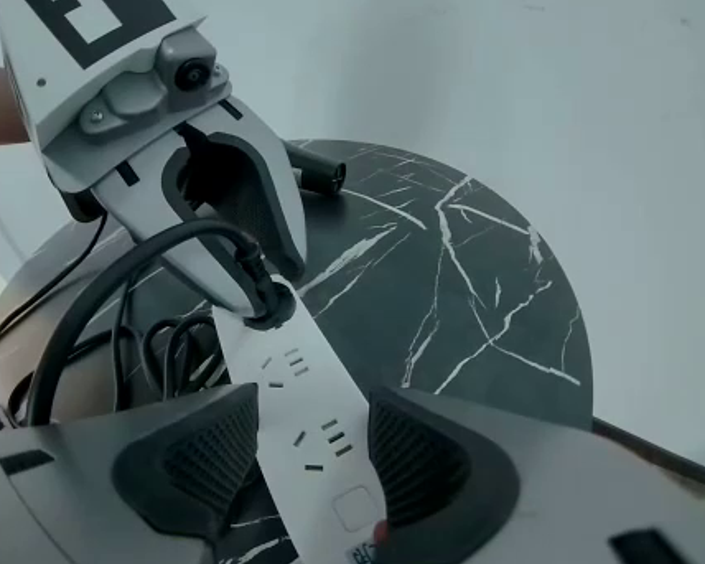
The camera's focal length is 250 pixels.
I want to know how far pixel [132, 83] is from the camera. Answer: Approx. 6.1 cm
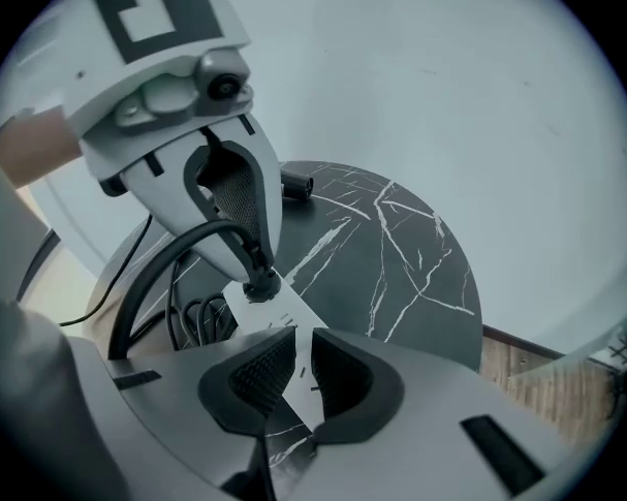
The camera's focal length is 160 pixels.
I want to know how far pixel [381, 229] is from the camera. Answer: Approx. 22.5 cm
